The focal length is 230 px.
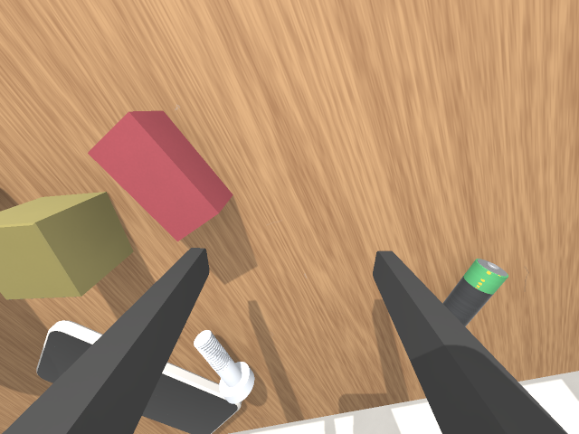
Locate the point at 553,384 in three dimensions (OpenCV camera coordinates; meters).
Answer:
(0.406, 0.259, 0.358)

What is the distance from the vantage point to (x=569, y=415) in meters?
0.327

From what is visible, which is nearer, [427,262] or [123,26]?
[123,26]

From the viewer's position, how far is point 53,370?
173 millimetres

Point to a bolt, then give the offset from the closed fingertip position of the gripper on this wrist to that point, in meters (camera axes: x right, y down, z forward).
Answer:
(225, 368), offset (-0.042, 0.079, 0.052)

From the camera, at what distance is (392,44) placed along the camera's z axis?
8.6 centimetres

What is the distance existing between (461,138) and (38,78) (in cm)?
18.0

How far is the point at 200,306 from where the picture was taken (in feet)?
0.487

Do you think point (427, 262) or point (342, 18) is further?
point (427, 262)

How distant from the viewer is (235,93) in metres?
0.096

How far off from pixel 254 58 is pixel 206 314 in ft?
0.475

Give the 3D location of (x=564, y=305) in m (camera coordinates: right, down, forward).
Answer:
(0.159, 0.051, 0.134)

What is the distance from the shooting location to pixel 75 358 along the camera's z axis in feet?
0.542

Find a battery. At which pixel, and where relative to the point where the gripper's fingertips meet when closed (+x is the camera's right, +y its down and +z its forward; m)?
[475, 289], offset (0.093, 0.018, 0.020)

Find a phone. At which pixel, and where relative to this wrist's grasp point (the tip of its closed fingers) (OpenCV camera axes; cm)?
(171,396), offset (-9.2, 12.0, 8.2)

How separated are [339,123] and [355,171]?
22 millimetres

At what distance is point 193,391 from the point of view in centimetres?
17.6

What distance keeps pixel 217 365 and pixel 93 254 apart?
9.8 cm

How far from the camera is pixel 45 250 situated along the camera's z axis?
90mm

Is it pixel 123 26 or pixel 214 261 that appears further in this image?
pixel 214 261

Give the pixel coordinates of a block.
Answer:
(59,246)
